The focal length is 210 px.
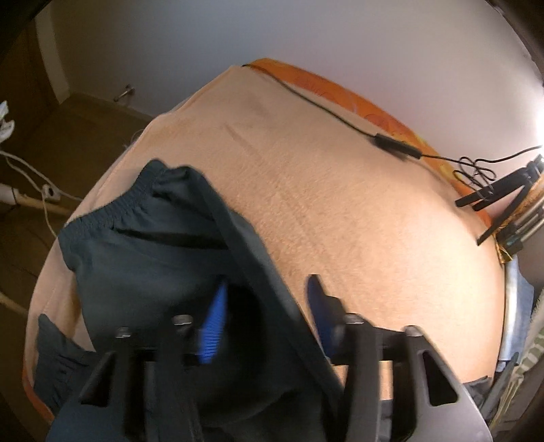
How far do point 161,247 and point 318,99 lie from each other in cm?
25.1

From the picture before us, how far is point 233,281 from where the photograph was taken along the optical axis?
4.83 inches

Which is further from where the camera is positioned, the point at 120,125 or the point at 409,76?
the point at 120,125

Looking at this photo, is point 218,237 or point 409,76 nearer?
point 218,237

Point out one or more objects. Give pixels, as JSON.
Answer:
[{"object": "thin black cable", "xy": [306, 99]}]

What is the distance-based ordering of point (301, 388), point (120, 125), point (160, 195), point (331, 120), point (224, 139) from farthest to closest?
point (120, 125) → point (331, 120) → point (224, 139) → point (160, 195) → point (301, 388)

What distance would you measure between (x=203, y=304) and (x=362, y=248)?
5.06 inches

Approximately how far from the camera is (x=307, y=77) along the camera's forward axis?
26.4 centimetres

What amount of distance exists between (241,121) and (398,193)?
0.595 ft

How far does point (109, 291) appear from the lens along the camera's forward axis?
3.97 inches

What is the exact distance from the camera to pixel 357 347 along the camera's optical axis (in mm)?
59

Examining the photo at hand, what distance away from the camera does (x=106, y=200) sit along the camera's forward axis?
0.128 metres

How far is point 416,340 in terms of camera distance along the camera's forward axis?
2.27 inches

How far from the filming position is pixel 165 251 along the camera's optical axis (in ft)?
0.406

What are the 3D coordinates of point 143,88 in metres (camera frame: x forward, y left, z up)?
(0.438, 0.375, 0.405)

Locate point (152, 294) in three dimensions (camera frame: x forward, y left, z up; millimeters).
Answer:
(108, 72, -43)

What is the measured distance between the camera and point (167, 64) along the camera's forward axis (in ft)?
1.142

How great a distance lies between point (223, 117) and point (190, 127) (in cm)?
3.5
